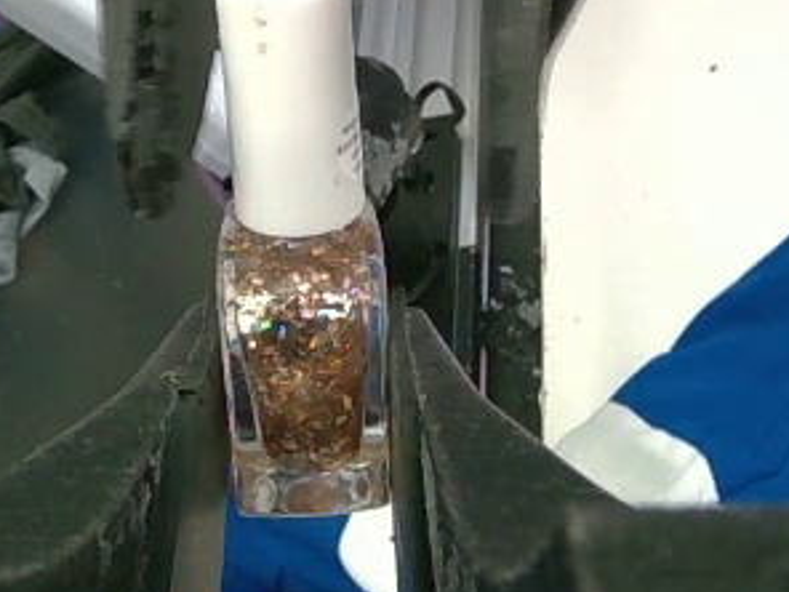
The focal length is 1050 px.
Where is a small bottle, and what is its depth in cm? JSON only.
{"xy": [302, 273], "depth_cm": 12.1}
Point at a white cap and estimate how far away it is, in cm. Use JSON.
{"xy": [283, 9], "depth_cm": 11.2}
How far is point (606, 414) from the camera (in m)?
0.42
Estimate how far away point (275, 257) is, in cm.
12.2
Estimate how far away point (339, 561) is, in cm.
40.7
